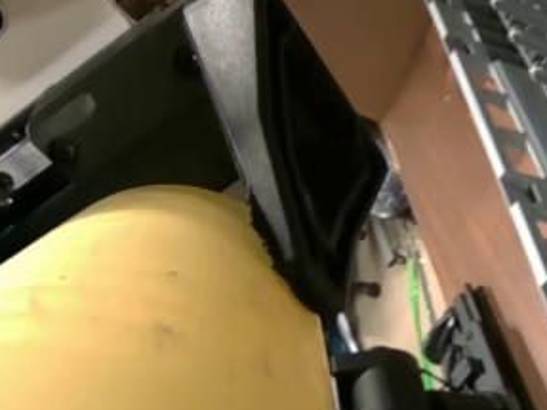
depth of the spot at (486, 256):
58.4 centimetres
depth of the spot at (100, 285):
7.8 centimetres
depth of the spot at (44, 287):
7.8 centimetres
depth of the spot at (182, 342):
7.2 centimetres
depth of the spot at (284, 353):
8.3 centimetres
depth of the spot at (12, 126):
17.7 centimetres
